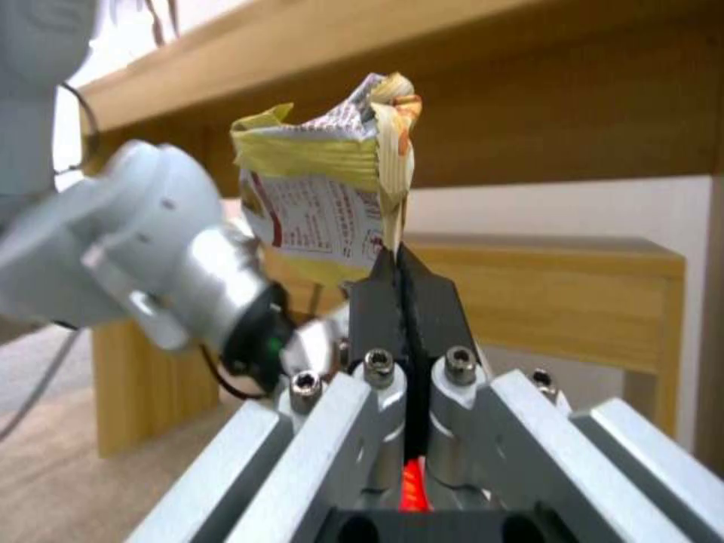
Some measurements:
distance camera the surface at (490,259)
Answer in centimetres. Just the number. 43.4
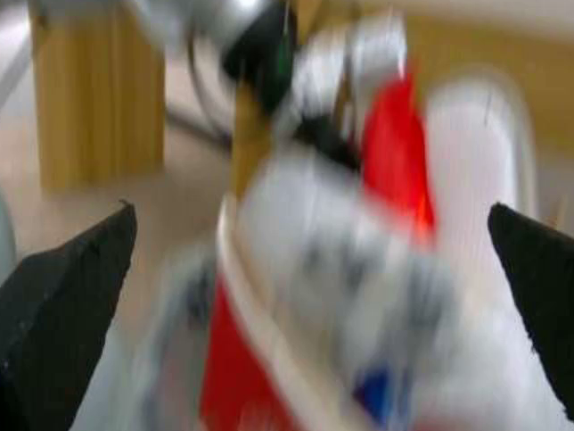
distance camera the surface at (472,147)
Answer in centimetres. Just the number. 25.9
